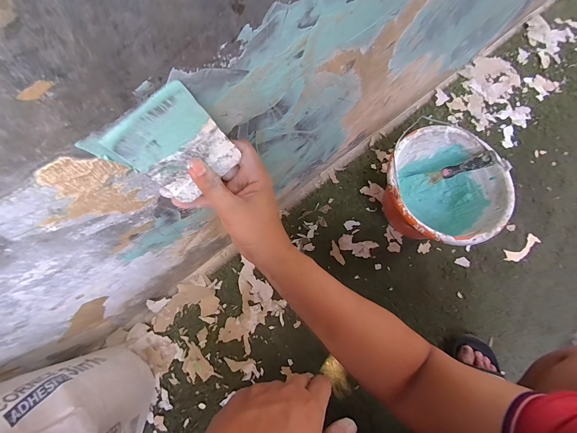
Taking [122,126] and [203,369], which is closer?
[122,126]

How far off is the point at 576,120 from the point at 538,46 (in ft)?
0.930

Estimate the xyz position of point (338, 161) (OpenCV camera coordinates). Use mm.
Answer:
(126, -137, 727)

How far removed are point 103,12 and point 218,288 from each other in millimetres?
552

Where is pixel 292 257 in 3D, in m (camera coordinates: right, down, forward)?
(0.005, 0.044, 0.314)

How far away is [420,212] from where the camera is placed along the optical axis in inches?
27.65

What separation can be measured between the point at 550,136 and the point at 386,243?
587 mm

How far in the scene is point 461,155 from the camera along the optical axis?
0.635 m

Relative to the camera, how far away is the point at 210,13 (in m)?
0.202

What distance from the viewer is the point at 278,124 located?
0.386 m

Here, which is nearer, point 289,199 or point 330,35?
point 330,35

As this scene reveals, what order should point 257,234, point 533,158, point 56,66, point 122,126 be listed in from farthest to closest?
point 533,158 > point 257,234 > point 122,126 > point 56,66

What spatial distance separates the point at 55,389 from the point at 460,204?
31.54 inches

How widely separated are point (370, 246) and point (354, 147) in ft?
0.807

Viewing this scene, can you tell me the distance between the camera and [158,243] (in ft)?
1.408

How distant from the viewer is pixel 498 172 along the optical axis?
1.935 ft

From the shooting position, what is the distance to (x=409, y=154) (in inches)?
25.39

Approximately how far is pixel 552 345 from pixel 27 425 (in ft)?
3.090

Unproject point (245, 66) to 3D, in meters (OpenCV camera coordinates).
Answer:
(-0.039, -0.137, 0.263)

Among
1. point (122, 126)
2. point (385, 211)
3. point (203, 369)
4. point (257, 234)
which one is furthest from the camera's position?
point (385, 211)

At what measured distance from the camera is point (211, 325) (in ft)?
2.026

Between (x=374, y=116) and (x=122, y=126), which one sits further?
(x=374, y=116)

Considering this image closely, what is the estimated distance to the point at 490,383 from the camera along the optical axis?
0.300 metres
